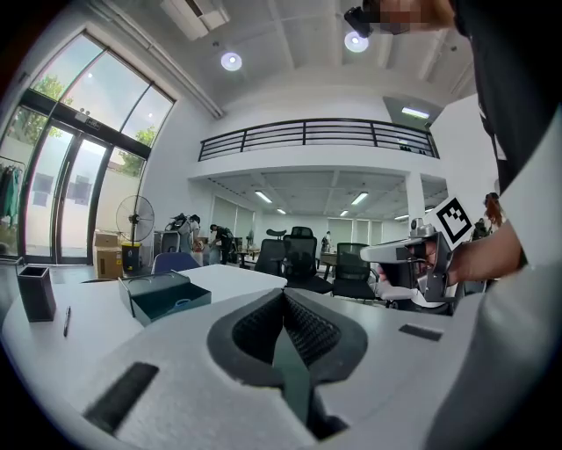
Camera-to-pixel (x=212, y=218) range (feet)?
14.9
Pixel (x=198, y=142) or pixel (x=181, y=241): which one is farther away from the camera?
pixel (x=198, y=142)
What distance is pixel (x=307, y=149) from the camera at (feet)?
8.1
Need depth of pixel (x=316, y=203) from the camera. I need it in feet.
18.3
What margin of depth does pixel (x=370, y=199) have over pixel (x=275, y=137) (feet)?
4.6
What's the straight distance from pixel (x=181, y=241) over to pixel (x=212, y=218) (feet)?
9.5
